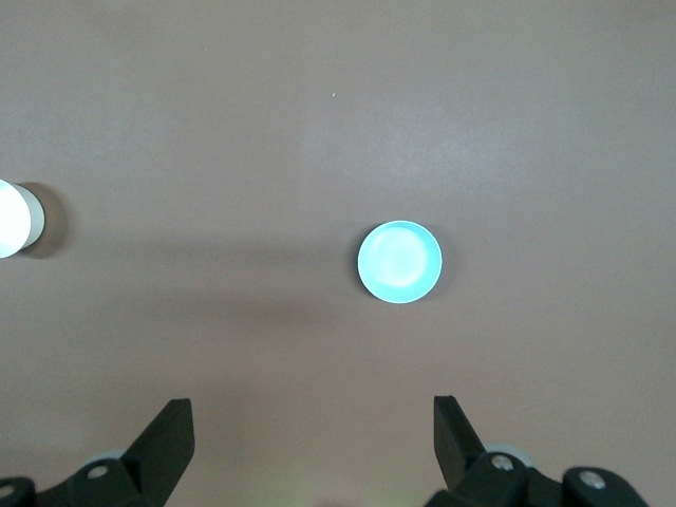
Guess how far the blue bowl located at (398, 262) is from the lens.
~62.6 centimetres
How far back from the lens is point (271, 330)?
~66.4 centimetres
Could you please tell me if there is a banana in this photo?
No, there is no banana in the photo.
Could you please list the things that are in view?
In view are a round light-blue object, a white rounded object, two black gripper fingers and a greyish surface.
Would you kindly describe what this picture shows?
A robot gripper's two black fingers reach over a plain greyish surface that holds a round light-blue object and, at the left edge, a white rounded object.
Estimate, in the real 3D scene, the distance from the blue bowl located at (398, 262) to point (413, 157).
~15.9 centimetres
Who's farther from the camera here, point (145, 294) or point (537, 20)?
point (145, 294)
